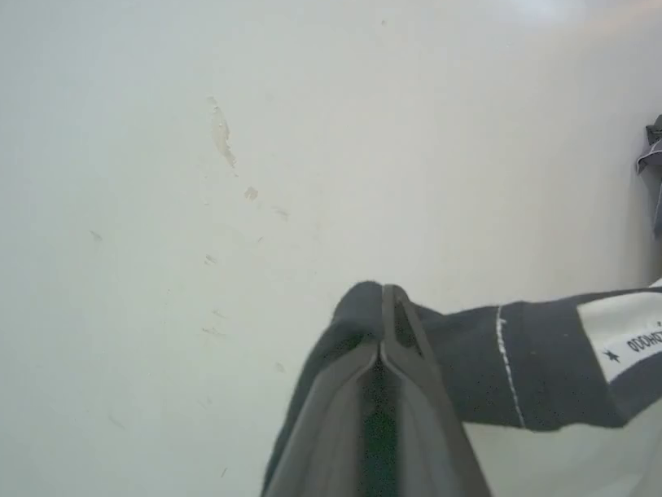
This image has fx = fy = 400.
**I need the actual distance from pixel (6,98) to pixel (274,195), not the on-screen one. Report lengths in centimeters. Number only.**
29.4

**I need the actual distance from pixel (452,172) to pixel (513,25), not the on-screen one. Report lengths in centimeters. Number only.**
32.1

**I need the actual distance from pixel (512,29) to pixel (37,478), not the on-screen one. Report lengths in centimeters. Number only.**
96.5

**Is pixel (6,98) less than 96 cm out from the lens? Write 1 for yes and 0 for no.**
1

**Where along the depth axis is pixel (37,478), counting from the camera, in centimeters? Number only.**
48.4

